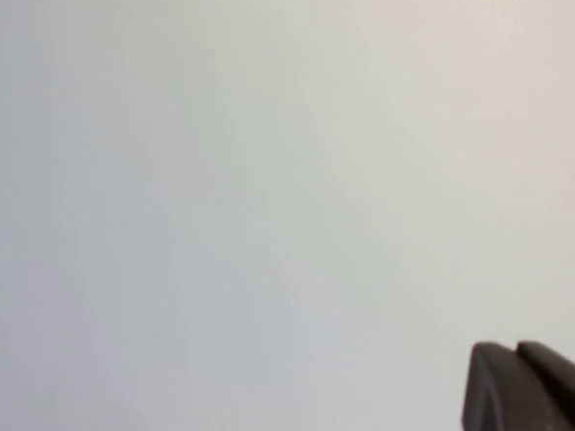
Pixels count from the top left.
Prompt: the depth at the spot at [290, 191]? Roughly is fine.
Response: Around 57 cm.

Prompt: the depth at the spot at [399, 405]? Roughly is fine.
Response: Around 59 cm.

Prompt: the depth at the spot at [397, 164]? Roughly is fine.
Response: Around 57 cm.

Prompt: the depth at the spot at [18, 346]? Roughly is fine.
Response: Around 58 cm.

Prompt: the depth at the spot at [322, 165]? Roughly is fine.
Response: Around 57 cm.

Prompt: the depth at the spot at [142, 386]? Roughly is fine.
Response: Around 58 cm.

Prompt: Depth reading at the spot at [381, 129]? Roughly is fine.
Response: Around 57 cm.

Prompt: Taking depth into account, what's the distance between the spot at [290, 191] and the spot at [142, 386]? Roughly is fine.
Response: Around 24 cm.

